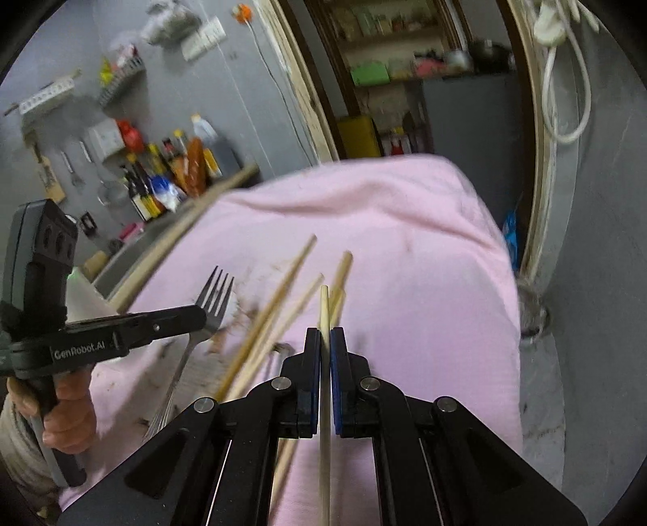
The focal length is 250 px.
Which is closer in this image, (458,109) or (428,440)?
(428,440)

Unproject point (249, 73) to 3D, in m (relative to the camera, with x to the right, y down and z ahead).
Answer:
(-0.211, -0.579, 0.542)

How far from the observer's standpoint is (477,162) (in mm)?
856

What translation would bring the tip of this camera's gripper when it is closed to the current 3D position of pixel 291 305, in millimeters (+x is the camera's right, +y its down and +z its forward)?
(-27, -6, 88)

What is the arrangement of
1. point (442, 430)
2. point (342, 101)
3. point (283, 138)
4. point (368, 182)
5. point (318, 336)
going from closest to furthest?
point (442, 430)
point (318, 336)
point (368, 182)
point (283, 138)
point (342, 101)

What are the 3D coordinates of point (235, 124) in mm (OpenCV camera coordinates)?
(-278, -470, 670)

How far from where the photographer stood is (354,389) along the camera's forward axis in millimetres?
77

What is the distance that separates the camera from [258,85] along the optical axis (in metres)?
0.568

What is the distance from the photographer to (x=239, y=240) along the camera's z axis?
0.338m

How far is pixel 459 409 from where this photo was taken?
60 mm

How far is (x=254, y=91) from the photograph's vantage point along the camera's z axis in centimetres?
58.3

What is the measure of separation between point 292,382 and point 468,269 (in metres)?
0.162

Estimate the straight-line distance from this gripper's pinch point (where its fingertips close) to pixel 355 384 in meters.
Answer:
0.052

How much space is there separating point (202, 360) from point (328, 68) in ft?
6.255

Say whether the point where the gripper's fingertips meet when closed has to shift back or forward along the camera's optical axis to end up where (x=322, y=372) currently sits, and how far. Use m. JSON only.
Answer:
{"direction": "back", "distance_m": 0.026}

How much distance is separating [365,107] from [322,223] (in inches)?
69.83

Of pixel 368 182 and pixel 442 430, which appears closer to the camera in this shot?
pixel 442 430

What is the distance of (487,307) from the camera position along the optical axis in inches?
5.66

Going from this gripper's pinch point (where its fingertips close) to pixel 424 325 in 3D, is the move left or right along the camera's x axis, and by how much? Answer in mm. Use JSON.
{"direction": "right", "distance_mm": 68}

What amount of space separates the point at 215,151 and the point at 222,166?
55 mm

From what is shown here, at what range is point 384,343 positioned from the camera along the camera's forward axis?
0.508 feet

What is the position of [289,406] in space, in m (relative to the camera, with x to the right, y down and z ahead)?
(-0.010, 0.044, 0.071)

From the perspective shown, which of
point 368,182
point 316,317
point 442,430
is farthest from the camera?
point 368,182

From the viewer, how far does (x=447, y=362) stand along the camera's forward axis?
0.415 ft

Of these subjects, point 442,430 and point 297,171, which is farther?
point 297,171

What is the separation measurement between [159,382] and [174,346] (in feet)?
0.149

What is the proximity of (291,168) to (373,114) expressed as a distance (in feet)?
4.279
